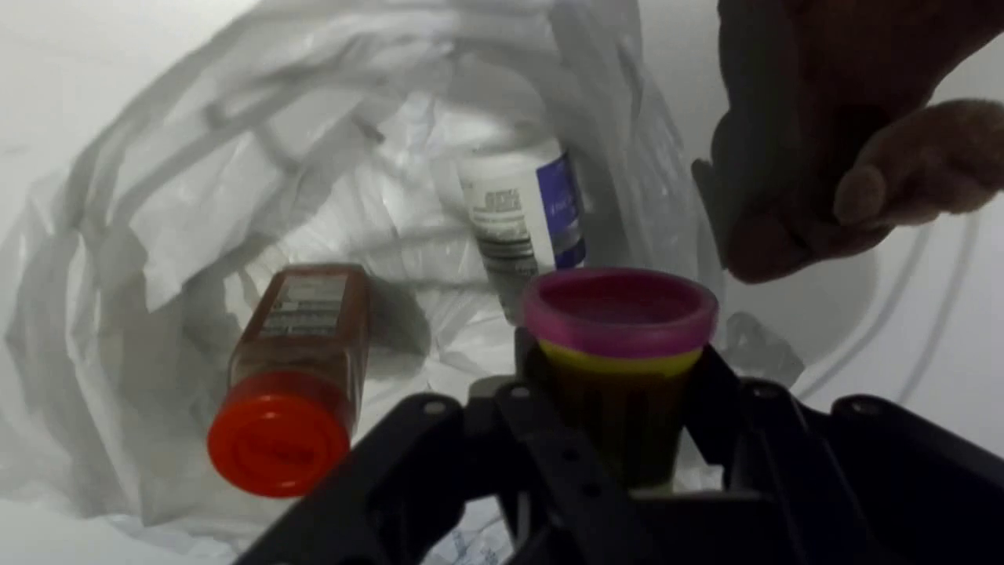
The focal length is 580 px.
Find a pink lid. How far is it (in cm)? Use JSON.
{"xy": [612, 312], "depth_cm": 15.9}
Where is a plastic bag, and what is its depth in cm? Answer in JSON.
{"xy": [263, 167], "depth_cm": 19.4}
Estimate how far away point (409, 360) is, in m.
0.288
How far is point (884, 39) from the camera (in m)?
0.208
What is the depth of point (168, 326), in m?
0.233
